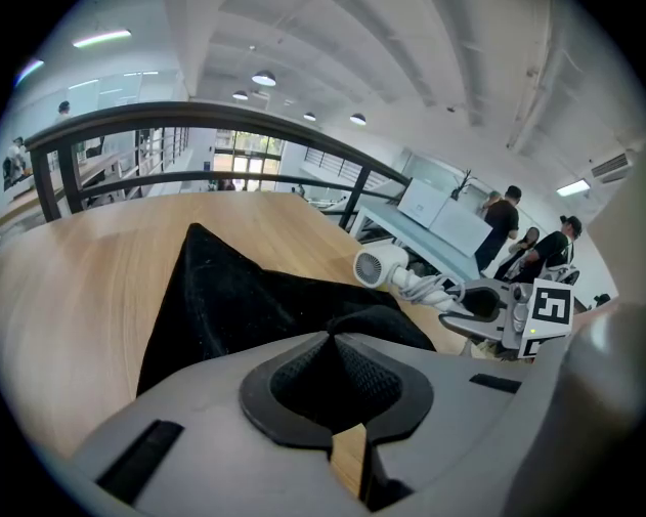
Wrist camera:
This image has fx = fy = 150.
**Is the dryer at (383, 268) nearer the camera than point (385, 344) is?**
No.

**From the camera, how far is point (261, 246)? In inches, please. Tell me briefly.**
Seen from the camera, point (261, 246) lies at a depth of 11.3 inches.

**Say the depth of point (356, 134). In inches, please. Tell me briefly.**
From the lens, point (356, 134) is about 187.4 inches away.

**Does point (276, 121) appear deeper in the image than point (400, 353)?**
Yes.

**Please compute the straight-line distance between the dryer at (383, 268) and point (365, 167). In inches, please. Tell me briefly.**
Measured point to point, the dryer at (383, 268) and point (365, 167) are 34.3 inches apart.

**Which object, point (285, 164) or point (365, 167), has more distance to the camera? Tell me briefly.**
Comparing point (285, 164) with point (365, 167), the object at greater depth is point (285, 164).

